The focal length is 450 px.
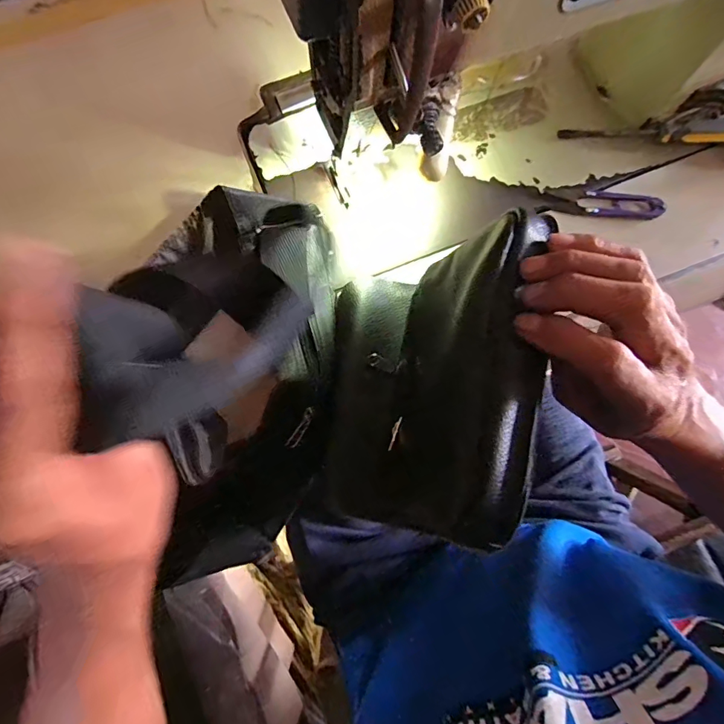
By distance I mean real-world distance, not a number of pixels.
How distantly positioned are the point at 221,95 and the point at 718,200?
464mm

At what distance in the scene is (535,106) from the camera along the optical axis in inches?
16.67

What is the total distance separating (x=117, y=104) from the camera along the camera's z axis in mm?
404

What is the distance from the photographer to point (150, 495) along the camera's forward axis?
185mm

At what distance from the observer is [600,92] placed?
424 millimetres

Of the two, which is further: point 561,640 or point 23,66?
point 23,66

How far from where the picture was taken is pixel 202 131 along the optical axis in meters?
0.41

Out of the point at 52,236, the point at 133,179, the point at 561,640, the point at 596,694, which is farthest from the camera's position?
the point at 133,179

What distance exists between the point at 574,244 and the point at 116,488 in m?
0.23

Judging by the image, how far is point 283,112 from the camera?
1.328ft

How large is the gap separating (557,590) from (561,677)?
0.08 metres

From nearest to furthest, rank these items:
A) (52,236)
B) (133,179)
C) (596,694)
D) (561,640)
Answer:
(596,694) < (561,640) < (52,236) < (133,179)

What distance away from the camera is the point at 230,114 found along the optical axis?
0.41m

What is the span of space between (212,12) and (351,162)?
215 mm

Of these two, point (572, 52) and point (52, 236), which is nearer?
point (52, 236)

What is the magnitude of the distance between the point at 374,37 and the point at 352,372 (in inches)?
8.89

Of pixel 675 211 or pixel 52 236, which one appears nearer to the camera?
pixel 52 236

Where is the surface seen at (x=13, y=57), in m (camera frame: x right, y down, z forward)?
(-0.332, -0.291, 0.403)

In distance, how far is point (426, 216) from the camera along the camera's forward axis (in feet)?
1.31

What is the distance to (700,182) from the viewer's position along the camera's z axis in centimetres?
41.4

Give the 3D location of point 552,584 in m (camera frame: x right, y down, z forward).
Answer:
(0.145, 0.168, 0.365)

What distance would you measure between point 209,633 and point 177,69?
751 mm

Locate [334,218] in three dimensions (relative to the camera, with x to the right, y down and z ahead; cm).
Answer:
(-2.4, -12.6, 38.8)
